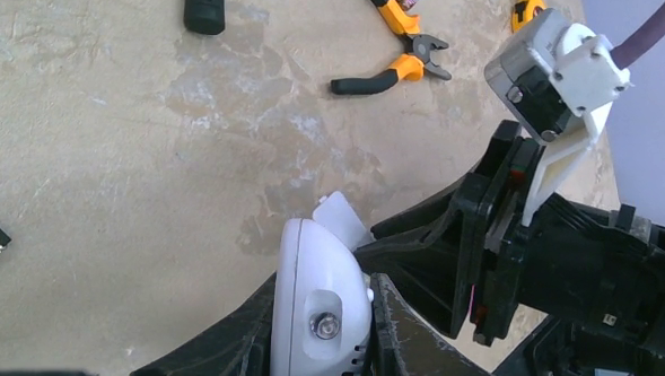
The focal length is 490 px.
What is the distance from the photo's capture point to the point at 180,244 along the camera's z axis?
24.5 centimetres

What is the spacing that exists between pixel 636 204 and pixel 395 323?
2.474 feet

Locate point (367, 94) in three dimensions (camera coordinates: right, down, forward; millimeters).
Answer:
(24, -63, 331)

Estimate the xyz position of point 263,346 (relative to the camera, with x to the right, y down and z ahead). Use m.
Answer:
(-0.013, 0.030, 0.091)

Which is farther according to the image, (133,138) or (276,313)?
(133,138)

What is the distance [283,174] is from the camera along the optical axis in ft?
0.955

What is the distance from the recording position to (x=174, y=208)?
0.807 feet

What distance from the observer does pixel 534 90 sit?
0.171 m

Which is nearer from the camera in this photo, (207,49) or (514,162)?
(514,162)

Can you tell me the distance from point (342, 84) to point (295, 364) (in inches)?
9.66

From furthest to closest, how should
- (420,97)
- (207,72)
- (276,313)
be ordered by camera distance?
(420,97)
(207,72)
(276,313)

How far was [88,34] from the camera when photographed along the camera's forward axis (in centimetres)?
22.8

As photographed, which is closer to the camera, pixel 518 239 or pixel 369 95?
pixel 518 239

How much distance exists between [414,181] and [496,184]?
167 millimetres

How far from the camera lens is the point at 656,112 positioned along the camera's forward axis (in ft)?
2.162

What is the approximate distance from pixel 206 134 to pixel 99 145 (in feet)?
0.175

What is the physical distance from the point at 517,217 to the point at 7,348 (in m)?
0.212

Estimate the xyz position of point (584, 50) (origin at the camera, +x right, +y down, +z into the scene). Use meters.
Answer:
(0.088, -0.048, 0.164)

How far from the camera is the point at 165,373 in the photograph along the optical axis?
73mm

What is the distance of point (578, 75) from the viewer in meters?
0.164

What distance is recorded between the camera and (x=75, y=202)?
217 millimetres

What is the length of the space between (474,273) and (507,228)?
3.6 cm

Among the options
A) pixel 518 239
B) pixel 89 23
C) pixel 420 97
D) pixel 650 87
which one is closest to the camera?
pixel 518 239
